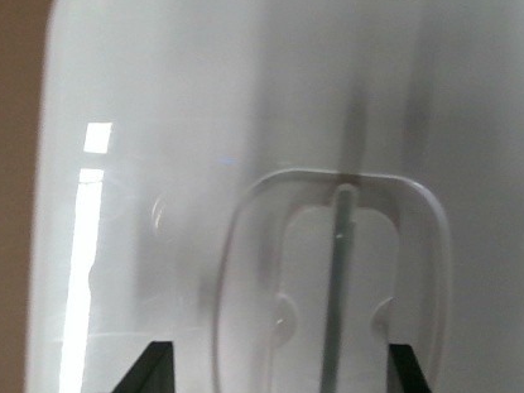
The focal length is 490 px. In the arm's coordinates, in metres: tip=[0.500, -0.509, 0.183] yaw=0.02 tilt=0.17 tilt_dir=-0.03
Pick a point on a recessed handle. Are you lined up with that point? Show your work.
Recessed handle: pixel (337, 300)
Where the gripper would land: (271, 321)
Offset right in the picture: about 0.028 m
Offset up in the picture: about 0.006 m
Picture right, in the arm's axes = (cos(yaw), sin(yaw)) = (cos(0.02), sin(0.02)) = (1.000, 0.020)
Picture up, in the arm's axes = (-sin(yaw), cos(yaw)) = (-0.020, 1.000)
Move = offset right * picture right + offset up * picture up = 0.028 * (1.000, 0.020) + 0.006 * (-0.020, 1.000) = (0.028, 0.007) m
New position = tip + move = (0.500, -0.509) + (0.028, 0.007) = (0.528, -0.502) m
Length of the move = sqrt(0.028^2 + 0.007^2) = 0.029 m
Lined up (within 0.02 m)? 0.029 >= 0.02, so no
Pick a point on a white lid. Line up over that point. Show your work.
White lid: pixel (195, 100)
Where the gripper would land: (271, 321)
Offset right in the picture: about -0.027 m
Offset up in the picture: about 0.091 m
Picture right, in the arm's axes = (cos(yaw), sin(yaw)) = (cos(0.02), sin(0.02)) = (1.000, 0.020)
Picture up, in the arm's axes = (-sin(yaw), cos(yaw)) = (-0.020, 1.000)
Move = offset right * picture right + offset up * picture up = -0.027 * (1.000, 0.020) + 0.091 * (-0.020, 1.000) = (-0.029, 0.090) m
New position = tip + move = (0.500, -0.509) + (-0.029, 0.090) = (0.471, -0.419) m
Length of the move = sqrt((-0.029)^2 + 0.090^2) = 0.095 m
Lined up already (within 0.02 m)? 0.095 >= 0.02, so no
